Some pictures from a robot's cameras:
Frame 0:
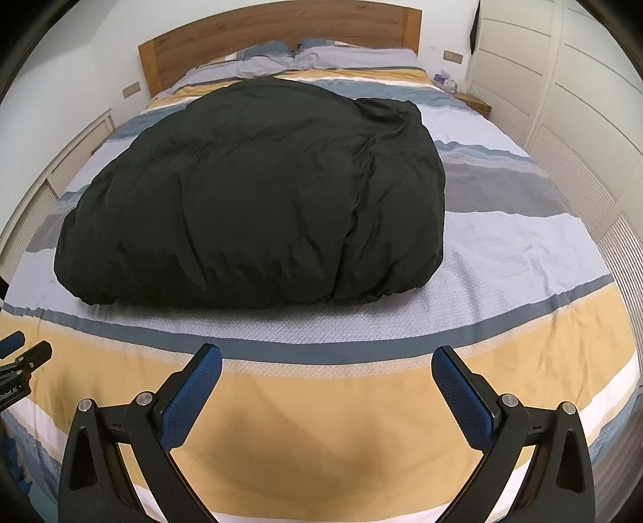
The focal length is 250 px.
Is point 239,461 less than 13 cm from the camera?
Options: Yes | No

No

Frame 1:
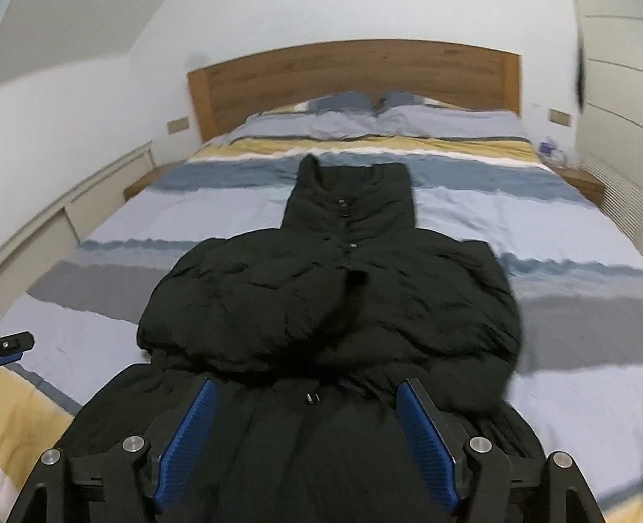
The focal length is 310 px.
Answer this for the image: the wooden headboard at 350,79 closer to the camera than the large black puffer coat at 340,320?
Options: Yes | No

No

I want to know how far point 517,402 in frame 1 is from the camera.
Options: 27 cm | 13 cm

27 cm

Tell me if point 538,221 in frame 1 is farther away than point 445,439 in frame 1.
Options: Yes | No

Yes

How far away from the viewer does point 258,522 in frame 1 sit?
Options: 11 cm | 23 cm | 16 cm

16 cm

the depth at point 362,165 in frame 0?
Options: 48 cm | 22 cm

22 cm

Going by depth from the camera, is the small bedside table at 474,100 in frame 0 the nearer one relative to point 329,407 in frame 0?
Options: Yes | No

No

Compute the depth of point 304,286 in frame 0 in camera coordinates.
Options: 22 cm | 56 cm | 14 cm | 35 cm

22 cm

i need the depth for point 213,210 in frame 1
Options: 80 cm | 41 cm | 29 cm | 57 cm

80 cm

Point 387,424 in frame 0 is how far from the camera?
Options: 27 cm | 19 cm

19 cm

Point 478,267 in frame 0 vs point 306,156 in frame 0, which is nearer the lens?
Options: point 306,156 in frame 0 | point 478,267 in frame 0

point 306,156 in frame 0

